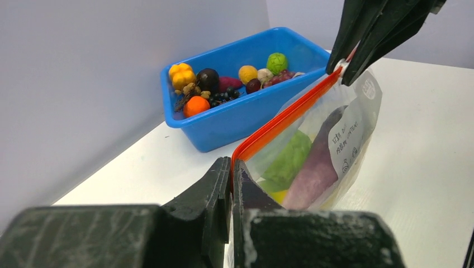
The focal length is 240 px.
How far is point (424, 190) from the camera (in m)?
0.40
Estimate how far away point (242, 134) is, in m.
0.57
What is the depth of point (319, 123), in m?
0.20
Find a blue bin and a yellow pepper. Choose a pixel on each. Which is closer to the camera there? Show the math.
Blue bin: at (227, 123), depth ~ 52.6 cm
Yellow pepper: at (181, 73), depth ~ 62.8 cm
Depths: 52.6 < 62.8
Closer: blue bin
